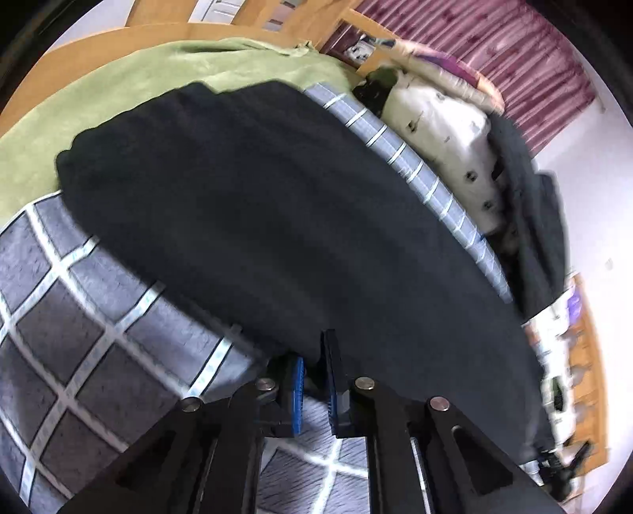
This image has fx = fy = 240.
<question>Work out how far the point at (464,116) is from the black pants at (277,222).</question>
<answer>about 526 mm</answer>
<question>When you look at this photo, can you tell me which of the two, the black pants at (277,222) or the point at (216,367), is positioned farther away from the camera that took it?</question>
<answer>the black pants at (277,222)</answer>
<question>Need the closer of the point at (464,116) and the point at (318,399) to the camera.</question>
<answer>the point at (318,399)</answer>
